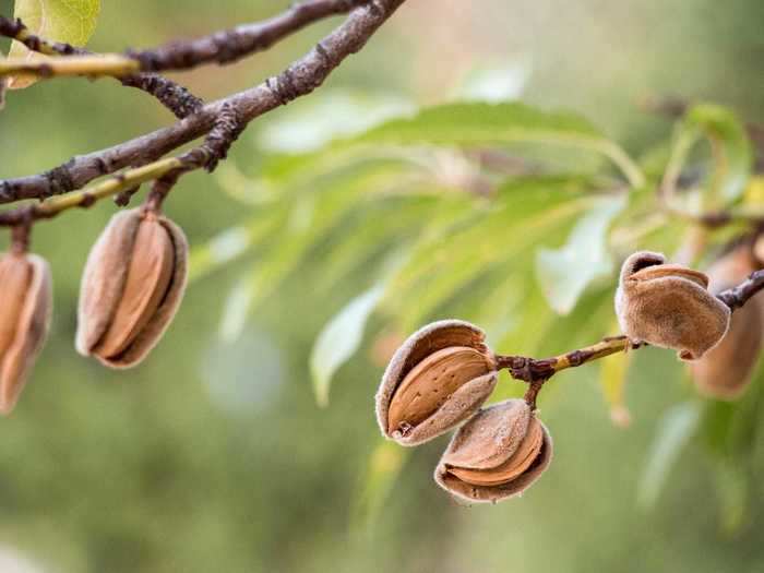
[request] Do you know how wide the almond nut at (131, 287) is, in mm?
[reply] Probably around 23 mm.
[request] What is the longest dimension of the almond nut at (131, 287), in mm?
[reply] 37 mm, roughly.
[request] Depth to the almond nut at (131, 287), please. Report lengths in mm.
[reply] Somewhere near 362 mm.
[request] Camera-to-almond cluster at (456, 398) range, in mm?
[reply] Depth: 329 mm.
